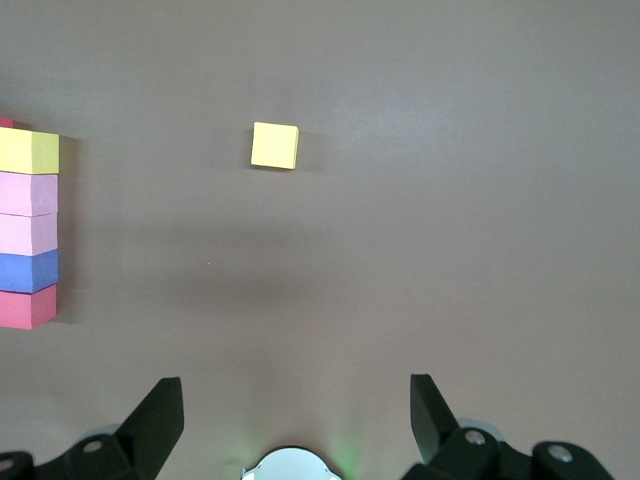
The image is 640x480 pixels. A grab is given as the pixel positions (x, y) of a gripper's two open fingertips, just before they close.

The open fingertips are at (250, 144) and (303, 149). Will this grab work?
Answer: Yes

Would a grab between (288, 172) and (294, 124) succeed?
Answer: Yes

